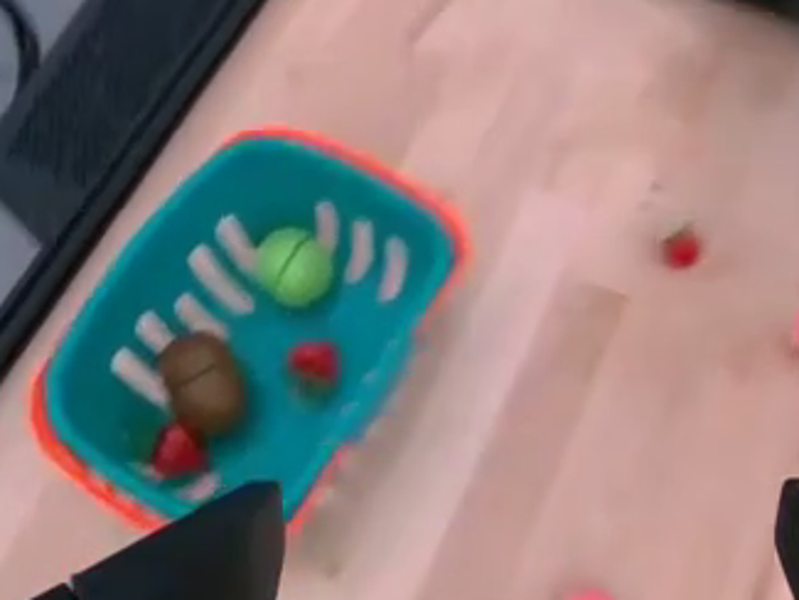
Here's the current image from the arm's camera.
**Perspective aside, which is smaller, the green ball or the teal-blue orange-rimmed plastic tub at <281, 178>?**
the green ball

**How do I get the green ball at <293, 274> to the location of the red toy strawberry at <178, 461>? Answer in camera directions: left/right, up/down, forward/back. (Unit: centimeters)**
left by 6.3 cm, down by 11.4 cm, back by 2.6 cm

**Using the green ball as the anchor, which vertical direction in the image is the teal-blue orange-rimmed plastic tub at <281, 178>? Answer up or down.**
up

